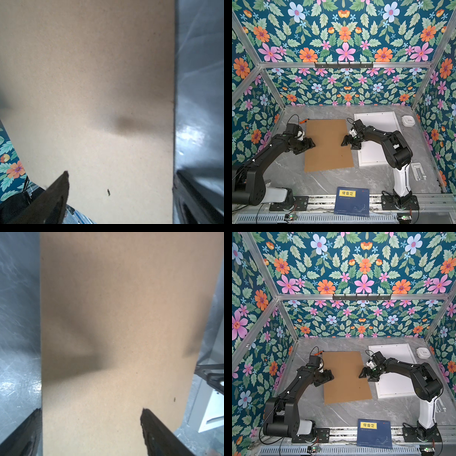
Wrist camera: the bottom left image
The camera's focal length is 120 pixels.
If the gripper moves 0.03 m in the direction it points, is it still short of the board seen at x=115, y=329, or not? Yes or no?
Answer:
Yes.
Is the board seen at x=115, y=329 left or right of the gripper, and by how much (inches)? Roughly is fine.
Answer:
1 in right, roughly.
